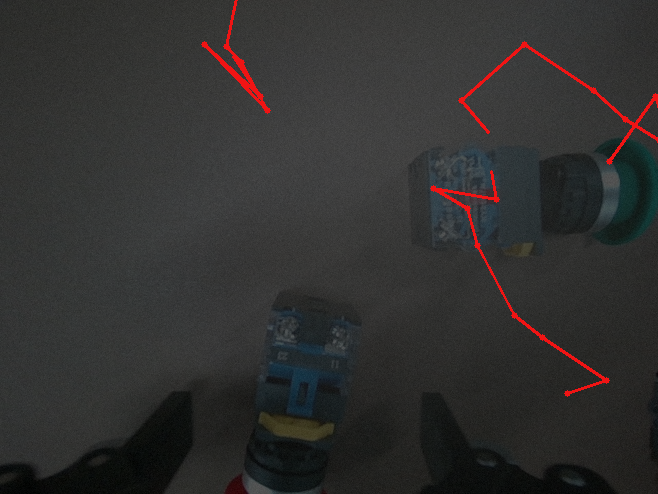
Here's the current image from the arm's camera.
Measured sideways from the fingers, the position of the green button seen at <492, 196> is 0.06 m right.
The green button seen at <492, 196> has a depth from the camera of 0.13 m.
